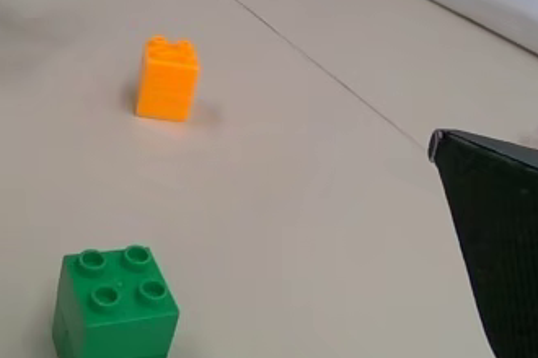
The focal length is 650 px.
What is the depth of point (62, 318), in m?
0.213
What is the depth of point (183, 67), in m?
0.365
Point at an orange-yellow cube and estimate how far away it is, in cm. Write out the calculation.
Position in the image: (167, 77)
Endpoints: (161, 119), (174, 42)
Size in the image = √((174 - 161)² + (119 - 42)²) = 78 px
Actual size ≈ 4.6 cm
Distance from the camera = focal length × actual size / size in the image = 650 × 4.6 / 78 = 38.3 cm
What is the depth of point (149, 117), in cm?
37.9
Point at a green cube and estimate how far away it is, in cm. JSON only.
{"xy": [116, 319], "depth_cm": 19.2}
